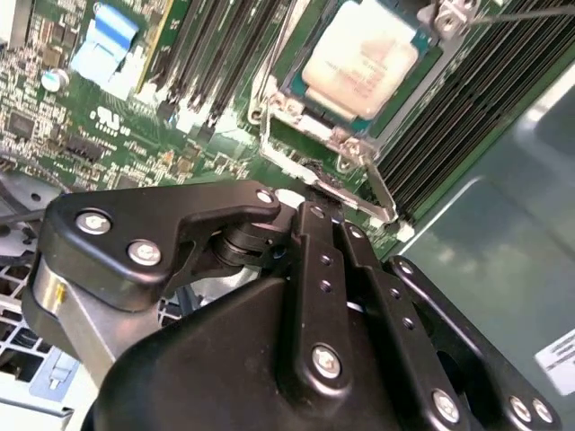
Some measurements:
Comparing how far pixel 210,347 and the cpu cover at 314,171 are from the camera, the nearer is pixel 210,347.
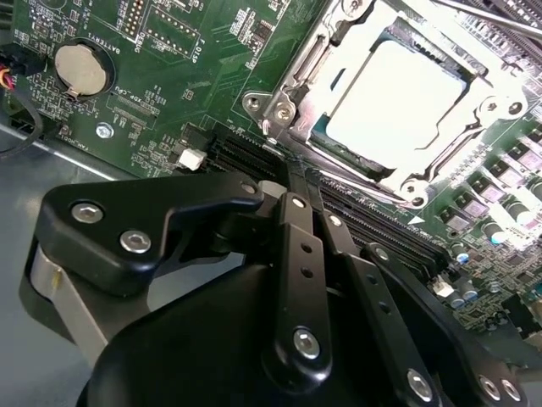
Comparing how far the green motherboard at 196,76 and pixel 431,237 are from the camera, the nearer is the green motherboard at 196,76.
